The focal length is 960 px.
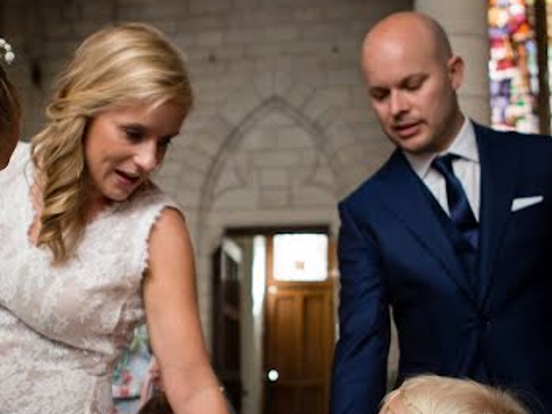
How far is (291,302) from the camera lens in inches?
514

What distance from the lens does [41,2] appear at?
34.7ft

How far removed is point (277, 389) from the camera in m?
12.7

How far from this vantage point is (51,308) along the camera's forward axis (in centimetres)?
174

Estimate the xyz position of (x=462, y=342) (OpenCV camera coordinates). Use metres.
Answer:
(0.39, 0.29, 2.05)

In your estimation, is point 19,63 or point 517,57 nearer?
point 19,63

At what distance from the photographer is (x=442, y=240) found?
2.14m

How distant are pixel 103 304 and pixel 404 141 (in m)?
0.83

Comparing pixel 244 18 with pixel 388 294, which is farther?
pixel 244 18

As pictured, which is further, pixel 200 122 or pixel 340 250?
pixel 200 122

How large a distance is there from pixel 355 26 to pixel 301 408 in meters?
5.11

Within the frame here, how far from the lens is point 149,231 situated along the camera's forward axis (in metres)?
1.82

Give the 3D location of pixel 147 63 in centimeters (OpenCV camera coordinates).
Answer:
(-24, -27, 181)

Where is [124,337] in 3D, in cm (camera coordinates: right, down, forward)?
(-30, 26, 186)

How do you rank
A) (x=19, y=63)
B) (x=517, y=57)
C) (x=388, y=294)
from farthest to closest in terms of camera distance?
(x=517, y=57) → (x=19, y=63) → (x=388, y=294)

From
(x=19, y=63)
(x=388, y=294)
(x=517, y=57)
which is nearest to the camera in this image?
(x=388, y=294)

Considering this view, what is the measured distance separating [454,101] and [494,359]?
2.07 ft

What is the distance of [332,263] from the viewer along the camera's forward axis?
37.4ft

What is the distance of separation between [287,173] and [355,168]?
0.73 metres

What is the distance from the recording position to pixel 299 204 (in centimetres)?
995

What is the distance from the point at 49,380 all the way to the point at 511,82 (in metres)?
10.5

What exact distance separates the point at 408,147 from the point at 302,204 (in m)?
7.70

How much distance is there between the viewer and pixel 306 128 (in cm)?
1005
